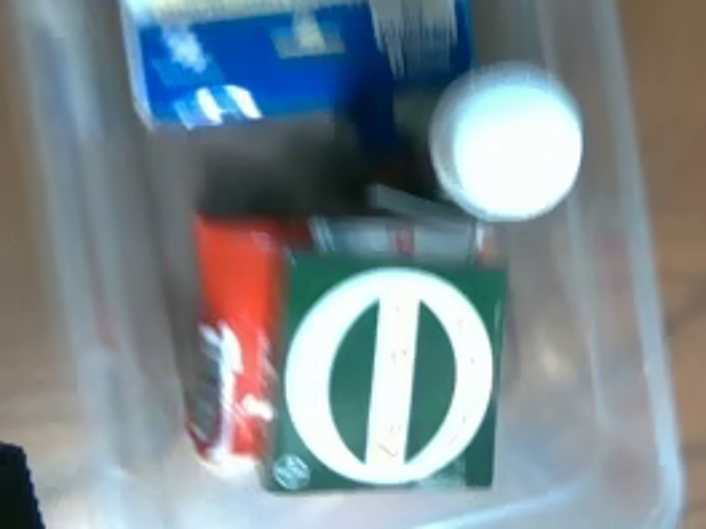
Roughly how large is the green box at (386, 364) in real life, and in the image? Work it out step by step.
Real size ~ 5.9 cm
Edges: (378, 487), (394, 263)
Apparent size = sqrt((394 - 378)**2 + (487 - 263)**2) = 225 px
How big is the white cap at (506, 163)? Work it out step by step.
Real size ~ 3.3 cm
Edges: (506, 65), (506, 220)
Apparent size = 220 - 65 = 155 px
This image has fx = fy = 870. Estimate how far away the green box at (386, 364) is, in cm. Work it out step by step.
Depth = focal length * real size / apparent size = 870 * 5.9 / 225 = 22.8 cm
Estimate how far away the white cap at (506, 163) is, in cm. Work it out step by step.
Depth = focal length * real size / apparent size = 870 * 3.3 / 155 = 18.5 cm
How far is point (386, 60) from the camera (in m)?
0.259
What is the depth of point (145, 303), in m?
0.276
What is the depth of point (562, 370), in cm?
30.4
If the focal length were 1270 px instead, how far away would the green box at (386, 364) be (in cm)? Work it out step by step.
Depth = focal length * real size / apparent size = 1270 * 5.9 / 225 = 33.3 cm
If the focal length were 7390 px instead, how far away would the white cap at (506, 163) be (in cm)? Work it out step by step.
Depth = focal length * real size / apparent size = 7390 * 3.3 / 155 = 157.3 cm
